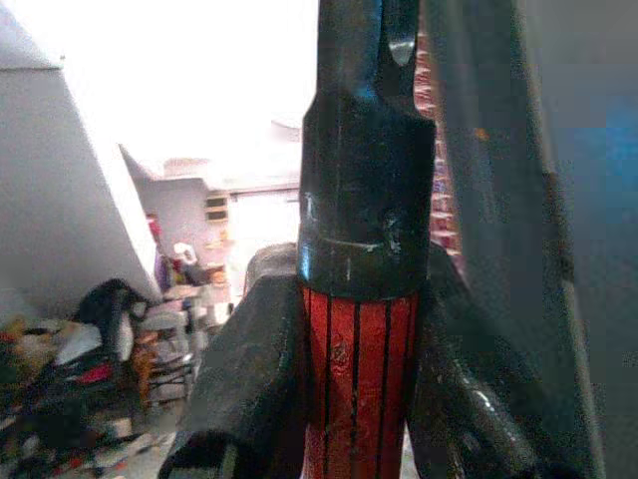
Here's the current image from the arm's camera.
Q1. Can you tell how far the point at 321,337 is from the camera, in millimeters? Tell me briefly.
A1. Looks like 70 mm.

Q2. Now find how far the point at 368,81 is from the point at 395,372. Use millimeters. Answer in a sentence.
A2. They're about 48 mm apart.

Q3. what depth is the point at 469,342 at
Use millimeters. Tell me briefly.
A3. Roughly 60 mm from the viewpoint.

Q4. Checking: how far is the point at 340,165 from my camera right now, in millimeters? Tell me briefly.
A4. 63 mm from the camera.

Q5. distance camera the point at 368,81
Use millimeters. Answer in a sentence.
A5. It's about 62 mm away.

Q6. Camera distance of the point at 331,233, in millimeters? Answer in a sentence.
A6. Its depth is about 66 mm.

Q7. Camera-to-point at 395,372 range, in millimeters? Tell me briefly.
A7. 70 mm, roughly.

Q8. Under 30 mm from the camera, the point at 287,337? Answer yes or no.
A8. No

